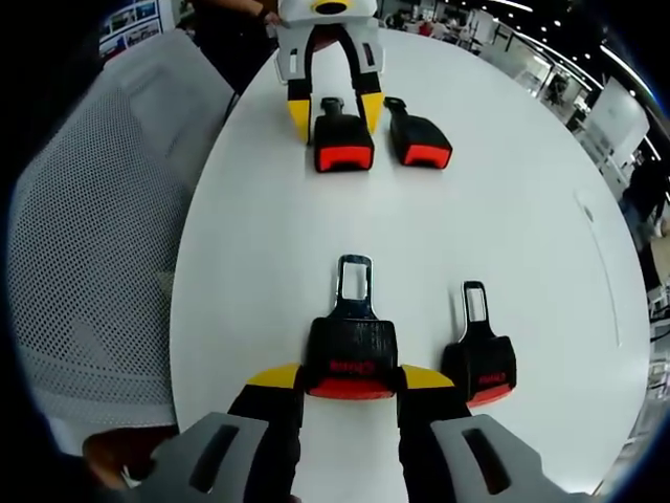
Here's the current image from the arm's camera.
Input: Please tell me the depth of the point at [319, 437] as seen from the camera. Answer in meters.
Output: Looking through the camera, the point at [319, 437] is about 0.114 meters away.
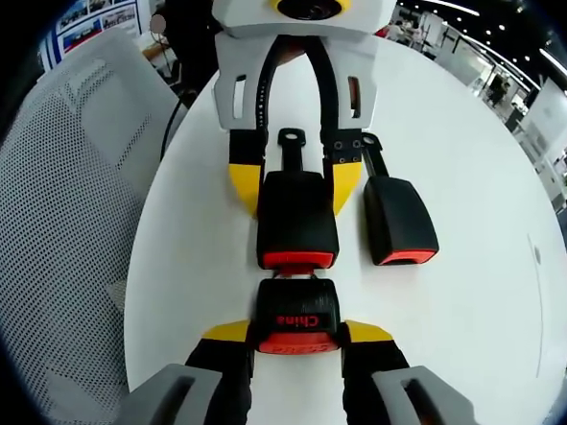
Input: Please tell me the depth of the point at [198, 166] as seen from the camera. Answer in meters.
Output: Looking through the camera, the point at [198, 166] is about 0.197 meters away.
